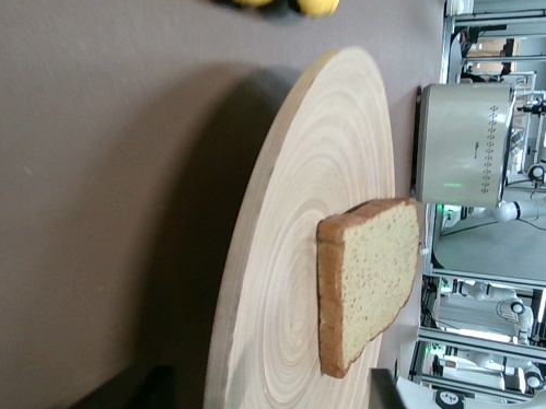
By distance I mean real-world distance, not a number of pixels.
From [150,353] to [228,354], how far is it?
0.049m

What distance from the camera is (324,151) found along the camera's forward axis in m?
0.228

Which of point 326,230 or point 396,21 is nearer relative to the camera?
point 326,230

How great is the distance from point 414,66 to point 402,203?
1.836ft

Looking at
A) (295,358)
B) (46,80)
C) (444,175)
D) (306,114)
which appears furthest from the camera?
(444,175)

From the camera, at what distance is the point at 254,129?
214 millimetres

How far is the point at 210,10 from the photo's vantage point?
172mm

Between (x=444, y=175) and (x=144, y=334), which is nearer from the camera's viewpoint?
(x=144, y=334)

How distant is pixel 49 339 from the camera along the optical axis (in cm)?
11.6

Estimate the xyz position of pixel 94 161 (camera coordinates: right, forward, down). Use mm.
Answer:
(-51, 126, -12)

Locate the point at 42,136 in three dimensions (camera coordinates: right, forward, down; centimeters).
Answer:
(-5.8, 11.0, -1.7)

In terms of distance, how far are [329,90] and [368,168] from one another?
0.103 m

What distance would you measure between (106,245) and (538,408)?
0.943 m

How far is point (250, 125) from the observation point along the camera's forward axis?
20.8 centimetres

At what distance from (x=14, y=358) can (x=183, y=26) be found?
0.119 m

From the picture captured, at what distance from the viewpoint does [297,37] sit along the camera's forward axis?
25.5 cm

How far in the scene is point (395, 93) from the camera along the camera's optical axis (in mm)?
612

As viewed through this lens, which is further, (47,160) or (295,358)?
(295,358)

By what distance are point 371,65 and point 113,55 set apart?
0.155 metres

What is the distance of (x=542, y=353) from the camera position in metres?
1.413

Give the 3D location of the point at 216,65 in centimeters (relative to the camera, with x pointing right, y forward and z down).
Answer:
(-2.3, 17.8, -5.7)

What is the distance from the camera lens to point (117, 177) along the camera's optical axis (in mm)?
134

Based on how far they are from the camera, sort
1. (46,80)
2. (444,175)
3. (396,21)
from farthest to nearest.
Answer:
1. (444,175)
2. (396,21)
3. (46,80)
